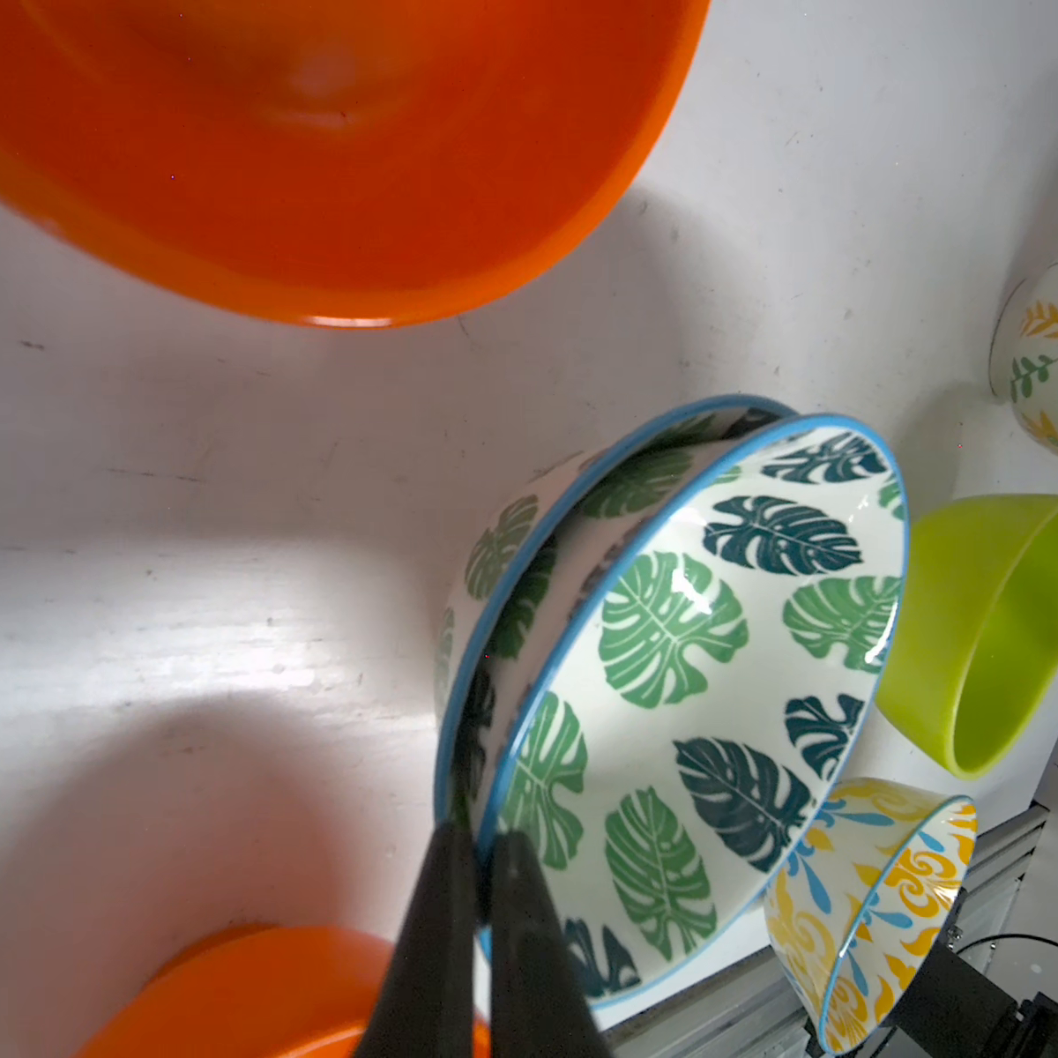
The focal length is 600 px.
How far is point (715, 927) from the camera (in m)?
0.142
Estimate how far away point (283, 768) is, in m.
0.145
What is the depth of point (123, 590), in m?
0.117
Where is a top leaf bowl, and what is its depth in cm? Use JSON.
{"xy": [693, 711], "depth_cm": 16.8}
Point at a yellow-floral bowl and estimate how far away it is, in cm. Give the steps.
Position in the image: (863, 890)
Opposite edges: (801, 999), (925, 791)
Apparent size = sqrt((925 - 801)^2 + (999 - 791)^2) = 242 px
Actual size: about 9.6 cm
Depth = focal length * actual size / apparent size = 600 * 9.6 / 242 = 23.8 cm
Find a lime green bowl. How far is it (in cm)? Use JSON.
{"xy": [999, 556], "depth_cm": 20.7}
